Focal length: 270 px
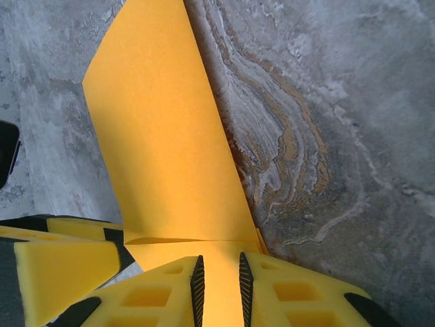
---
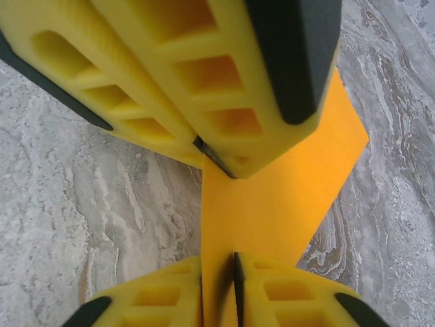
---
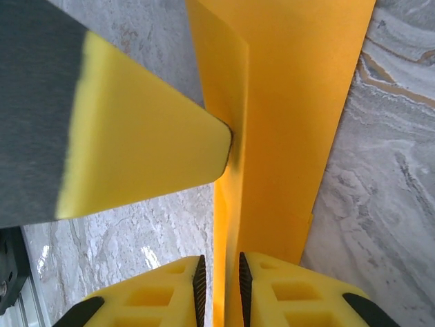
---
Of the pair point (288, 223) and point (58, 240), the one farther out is point (58, 240).
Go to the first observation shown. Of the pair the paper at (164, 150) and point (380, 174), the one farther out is the paper at (164, 150).
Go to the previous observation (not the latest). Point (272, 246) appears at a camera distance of 120 mm.
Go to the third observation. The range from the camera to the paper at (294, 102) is 104 mm.
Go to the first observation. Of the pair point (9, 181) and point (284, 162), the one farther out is point (9, 181).
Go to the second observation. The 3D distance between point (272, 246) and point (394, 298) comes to 104 mm.
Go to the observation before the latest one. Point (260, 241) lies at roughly 110 mm from the camera.
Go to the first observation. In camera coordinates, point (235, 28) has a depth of 86 mm.
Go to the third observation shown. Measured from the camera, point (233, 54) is 119 mm away.
